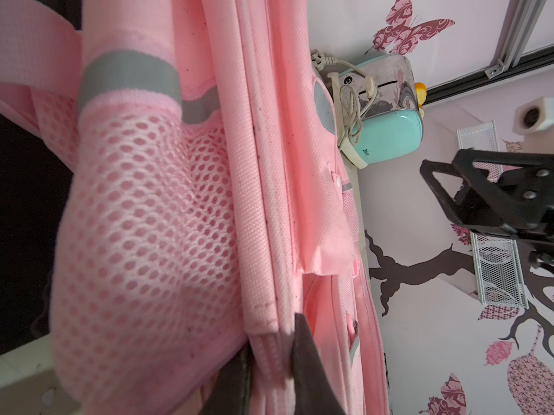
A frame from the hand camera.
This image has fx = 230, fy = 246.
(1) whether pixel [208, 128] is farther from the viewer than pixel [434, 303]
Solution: no
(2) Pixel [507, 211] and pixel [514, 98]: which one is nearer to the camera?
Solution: pixel [507, 211]
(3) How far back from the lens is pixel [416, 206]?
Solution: roughly 28.3 inches
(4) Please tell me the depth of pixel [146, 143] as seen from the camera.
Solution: roughly 2.3 inches
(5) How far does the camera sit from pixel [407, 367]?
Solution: roughly 26.6 inches
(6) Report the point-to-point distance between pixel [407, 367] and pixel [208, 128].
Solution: roughly 33.0 inches
